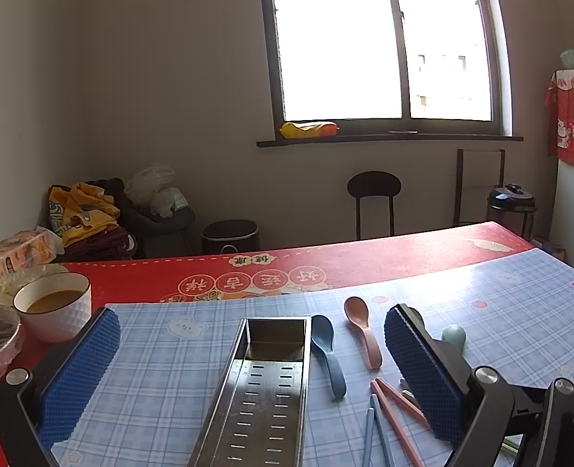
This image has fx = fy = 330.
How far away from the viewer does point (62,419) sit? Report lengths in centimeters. 6.1 cm
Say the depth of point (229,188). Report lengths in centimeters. 141.8 cm
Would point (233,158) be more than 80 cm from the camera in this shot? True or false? true
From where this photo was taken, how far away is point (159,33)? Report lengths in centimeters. 116.9 cm
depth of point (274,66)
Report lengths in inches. 52.9 in
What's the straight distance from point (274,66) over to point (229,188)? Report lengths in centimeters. 59.6 cm
